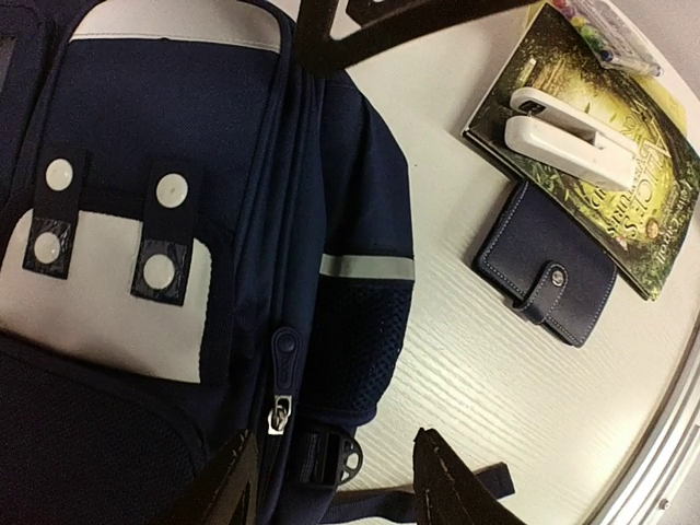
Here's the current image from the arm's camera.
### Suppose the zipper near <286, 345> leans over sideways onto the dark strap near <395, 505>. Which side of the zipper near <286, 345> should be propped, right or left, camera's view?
right

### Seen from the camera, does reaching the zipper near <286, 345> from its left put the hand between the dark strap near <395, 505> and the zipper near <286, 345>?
no

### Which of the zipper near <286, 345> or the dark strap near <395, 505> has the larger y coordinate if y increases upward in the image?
the zipper

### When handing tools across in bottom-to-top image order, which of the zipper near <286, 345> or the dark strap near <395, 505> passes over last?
the zipper

